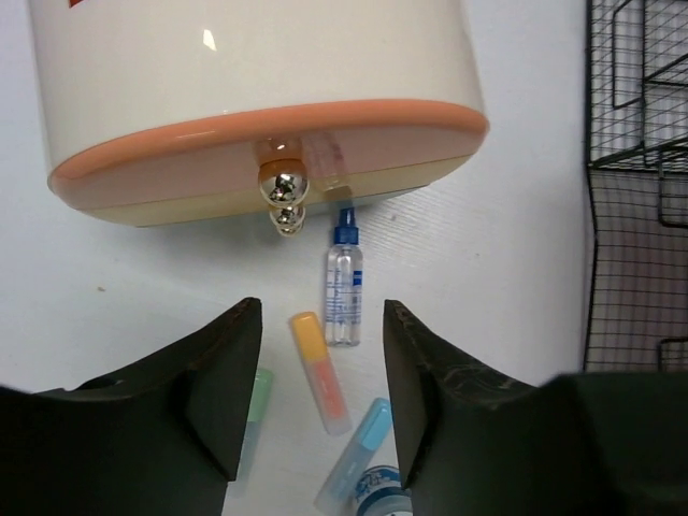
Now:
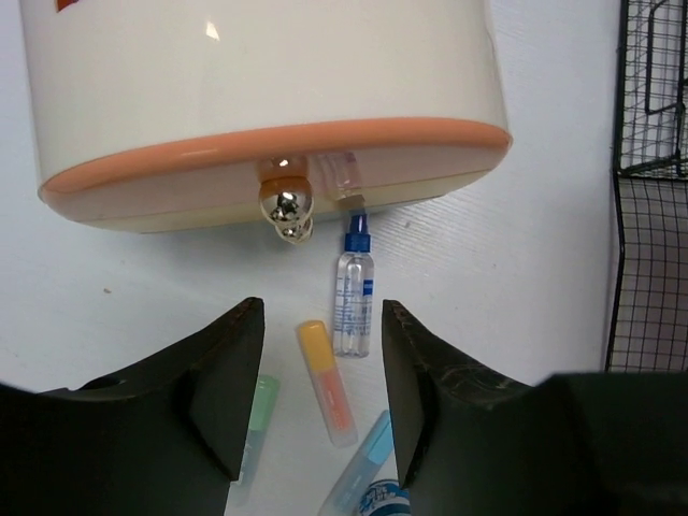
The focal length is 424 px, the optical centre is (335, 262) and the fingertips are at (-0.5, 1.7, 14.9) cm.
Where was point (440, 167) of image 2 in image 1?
[424, 151]
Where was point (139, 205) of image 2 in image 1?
[141, 191]
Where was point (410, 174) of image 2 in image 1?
[396, 159]
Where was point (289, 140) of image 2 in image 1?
[286, 121]
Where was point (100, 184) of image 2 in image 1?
[105, 167]
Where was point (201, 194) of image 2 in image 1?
[201, 178]
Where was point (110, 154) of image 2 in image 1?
[117, 137]
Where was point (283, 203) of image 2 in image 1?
[281, 184]
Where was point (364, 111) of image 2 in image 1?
[356, 94]
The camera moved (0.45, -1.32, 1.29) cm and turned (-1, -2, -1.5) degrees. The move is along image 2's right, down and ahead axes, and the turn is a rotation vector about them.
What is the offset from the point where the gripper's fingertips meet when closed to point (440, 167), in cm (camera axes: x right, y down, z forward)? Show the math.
In image 1: (424, 151)
Lens distortion: small
With the camera's turn undone = (424, 151) rotated by (1, 2, 1.5) degrees = (443, 145)
Shift in y = 145 - 167 = -22 px
Pixels from centre = 145 - 262 = -117 px
Depth = (focal length * move down - pixels from centre * move ahead) / shift = (424 * (-1.32) - (-117) * 1.29) / (-22) = (-559.68 - (-150.93)) / (-22) = -408.75 / (-22) = 18.6 cm
Right of the camera = (x - centre x) * depth / focal length = (440 - 335) * 18.6 / 424 = 4.6 cm
Down from the camera = (y - centre y) * depth / focal length = (167 - 262) * 18.6 / 424 = -4.2 cm
From the fingertips = (right, down, depth) - fingertips = (4.6, -4.2, 18.6) - (-0.5, 1.7, 14.9) = (5.1, -5.9, 3.7) cm
Between the fingers? no
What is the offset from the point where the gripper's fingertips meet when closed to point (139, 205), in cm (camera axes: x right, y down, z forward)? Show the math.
In image 1: (141, 191)
Lens distortion: small
With the camera's turn undone = (141, 191) rotated by (1, 2, 1.5) degrees = (160, 180)
Shift in y = 180 - 205 = -25 px
Pixels from centre = 180 - 262 = -82 px
Depth = (focal length * move down - pixels from centre * move ahead) / shift = (424 * (-1.32) - (-82) * 1.29) / (-25) = (-559.68 - (-105.78)) / (-25) = -453.9 / (-25) = 18.2 cm
Right of the camera = (x - centre x) * depth / focal length = (139 - 335) * 18.2 / 424 = -8.4 cm
Down from the camera = (y - centre y) * depth / focal length = (205 - 262) * 18.2 / 424 = -2.4 cm
From the fingertips = (right, down, depth) - fingertips = (-8.4, -2.4, 18.2) - (-0.5, 1.7, 14.9) = (-7.9, -4.1, 3.3) cm
Between the fingers? no
